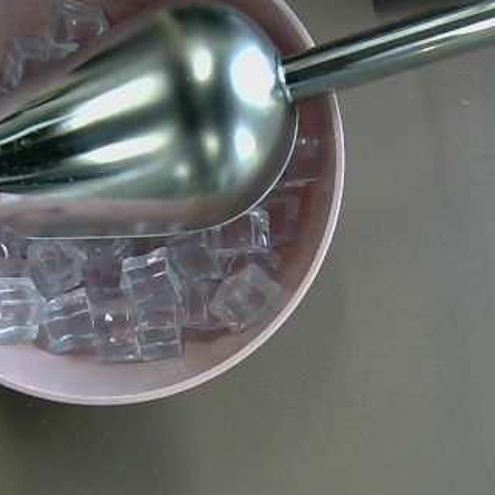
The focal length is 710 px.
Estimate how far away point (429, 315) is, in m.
0.384
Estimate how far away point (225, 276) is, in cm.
32.7
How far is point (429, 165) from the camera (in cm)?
38.5
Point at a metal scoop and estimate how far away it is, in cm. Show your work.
Pixel: (162, 128)
Opposite edges: (192, 2), (288, 159)
Span in the image = sqrt((288 - 192)**2 + (159 - 2)**2) = 184 px
Physical span ~ 7.1 cm
Depth = focal length * physical span / span in the image = 710 * 7.1 / 184 = 27.4 cm
